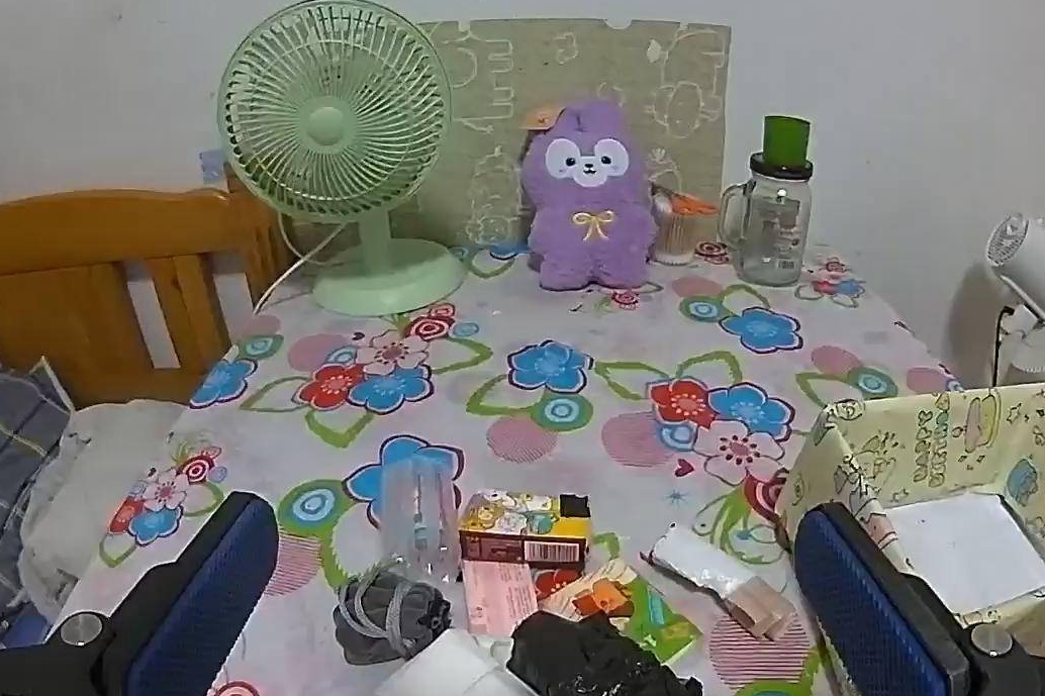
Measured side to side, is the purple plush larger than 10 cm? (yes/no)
yes
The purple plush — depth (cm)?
65.7 cm
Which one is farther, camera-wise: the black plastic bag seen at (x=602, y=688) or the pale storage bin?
the pale storage bin
